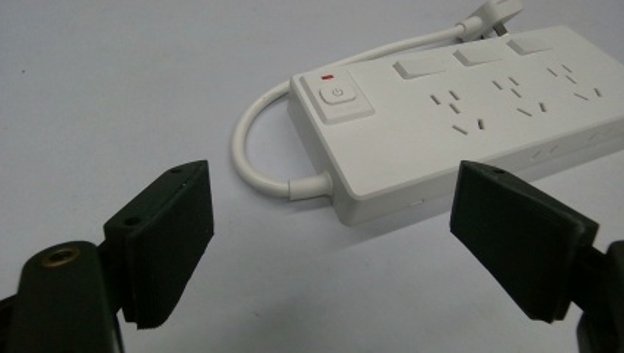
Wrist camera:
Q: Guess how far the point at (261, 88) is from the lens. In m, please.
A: 0.205
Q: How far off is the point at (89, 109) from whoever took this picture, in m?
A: 0.185
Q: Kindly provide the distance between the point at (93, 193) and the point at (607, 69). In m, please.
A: 0.305
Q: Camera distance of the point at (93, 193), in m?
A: 0.155
